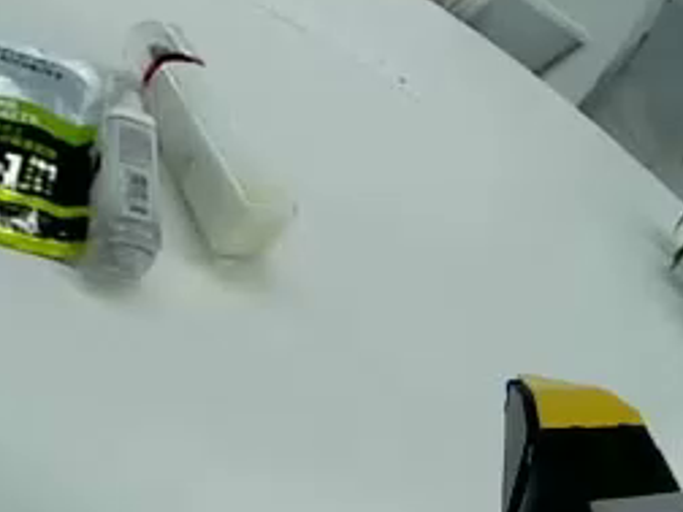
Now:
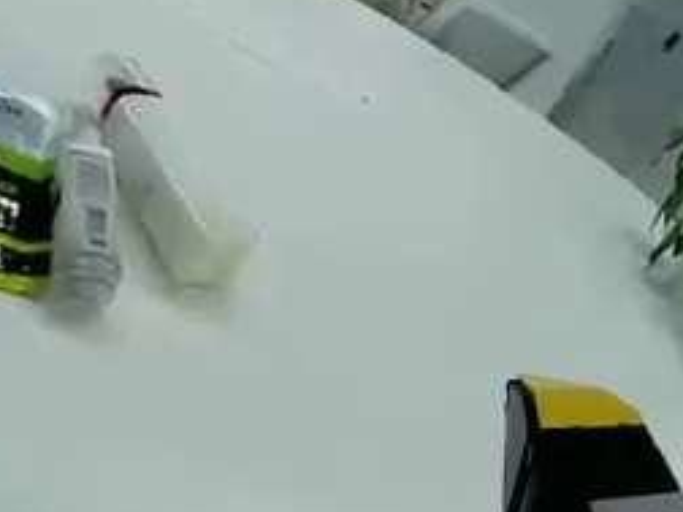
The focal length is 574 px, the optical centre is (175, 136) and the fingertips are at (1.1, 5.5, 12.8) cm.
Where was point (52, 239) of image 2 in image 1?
[90, 205]
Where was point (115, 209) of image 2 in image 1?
[156, 176]
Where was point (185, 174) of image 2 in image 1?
[226, 143]
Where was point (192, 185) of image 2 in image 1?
[233, 154]
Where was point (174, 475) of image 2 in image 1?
[204, 448]
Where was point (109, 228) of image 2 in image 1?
[150, 195]
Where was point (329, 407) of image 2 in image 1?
[358, 386]
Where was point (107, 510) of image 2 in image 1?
[134, 482]
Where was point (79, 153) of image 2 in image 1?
[121, 118]
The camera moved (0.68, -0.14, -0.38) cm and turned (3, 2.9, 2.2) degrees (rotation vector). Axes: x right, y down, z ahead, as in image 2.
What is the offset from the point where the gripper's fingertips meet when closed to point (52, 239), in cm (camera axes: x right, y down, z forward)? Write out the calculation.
Match in image 1: (90, 205)
Lens distortion: too large to triangulate
Depth ≈ 25.5 cm
Right of the camera ≈ -5.6 cm
Down from the camera ≈ 4.7 cm
Offset = (right, down, depth) - fingertips = (-5.6, 4.7, 25.5) - (1.1, 5.5, 12.8) = (-6.7, -0.8, 12.7) cm
Between the fingers? no
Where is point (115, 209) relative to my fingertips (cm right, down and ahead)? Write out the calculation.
Match in image 1: (156, 176)
Lens distortion: small
Without the rotation = (156, 176) rotated by (-3, -2.9, -2.2) degrees = (129, 208)
Parallax in x = 129 - 115 = 14 px
Pixels from centre = 129 - 175 = -46 px
Depth = (focal length · move right - pixels from centre · move ahead) / parallax = (574 · 0.68 - (-46) · (-0.38)) / 14 = (390.32 - 17.48) / 14 = 372.84 / 14 = 26.6 cm
Right of the camera = (x - centre x) · depth / focal length = (115 - 175) · 26.6 / 574 = -2.8 cm
Down from the camera = (y - centre y) · depth / focal length = (209 - 136) · 26.6 / 574 = 3.4 cm
Offset = (right, down, depth) - fingertips = (-2.8, 3.4, 26.6) - (1.1, 5.5, 12.8) = (-3.9, -2.1, 13.8) cm
Between the fingers? no
